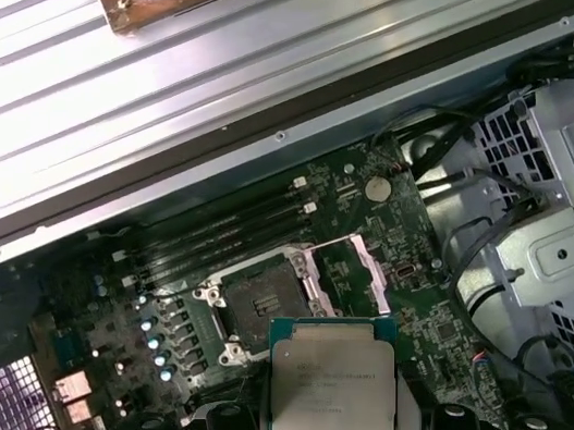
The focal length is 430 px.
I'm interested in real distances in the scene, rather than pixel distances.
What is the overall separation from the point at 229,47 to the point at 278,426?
0.310 m

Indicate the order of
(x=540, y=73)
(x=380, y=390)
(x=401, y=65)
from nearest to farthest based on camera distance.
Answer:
(x=380, y=390), (x=401, y=65), (x=540, y=73)

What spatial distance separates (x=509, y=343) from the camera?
34.3 centimetres

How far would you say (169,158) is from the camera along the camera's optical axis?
193 mm

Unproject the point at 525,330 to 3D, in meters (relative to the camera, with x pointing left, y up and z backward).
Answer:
(-0.194, -0.094, -0.343)

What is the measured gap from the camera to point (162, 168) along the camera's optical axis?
193 mm

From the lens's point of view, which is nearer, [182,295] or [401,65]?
[401,65]

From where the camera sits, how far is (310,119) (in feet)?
0.626

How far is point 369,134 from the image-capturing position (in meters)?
0.329

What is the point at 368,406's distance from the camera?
0.485 feet

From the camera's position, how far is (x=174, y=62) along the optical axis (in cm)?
37.0

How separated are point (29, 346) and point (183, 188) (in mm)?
207

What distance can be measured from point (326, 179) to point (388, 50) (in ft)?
0.414

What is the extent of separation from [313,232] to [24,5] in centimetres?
31.5

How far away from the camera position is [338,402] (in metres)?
0.149

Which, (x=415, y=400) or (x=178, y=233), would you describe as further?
(x=178, y=233)

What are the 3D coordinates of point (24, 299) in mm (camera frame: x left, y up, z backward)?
(172, -56, -290)

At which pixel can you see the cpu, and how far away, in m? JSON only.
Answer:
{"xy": [331, 383], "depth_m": 0.149}
